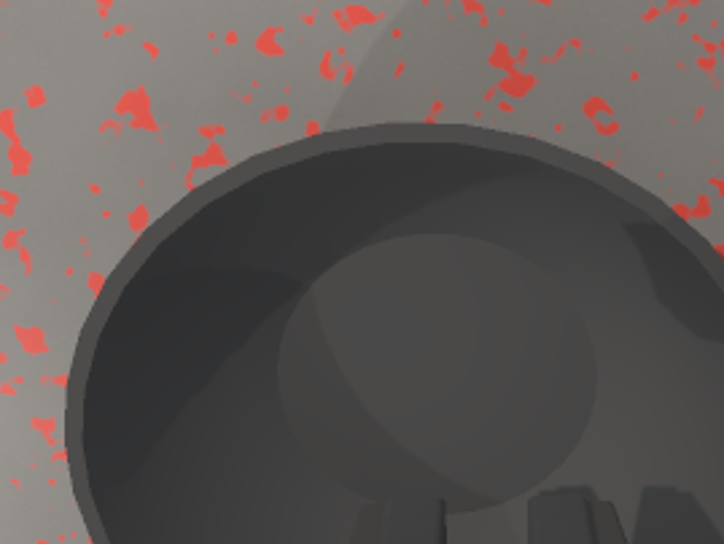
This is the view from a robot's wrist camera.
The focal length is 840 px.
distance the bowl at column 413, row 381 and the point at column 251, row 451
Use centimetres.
3.6 centimetres.

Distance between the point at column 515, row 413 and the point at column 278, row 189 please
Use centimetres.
7.1 centimetres.

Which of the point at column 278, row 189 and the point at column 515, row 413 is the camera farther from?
The point at column 515, row 413.

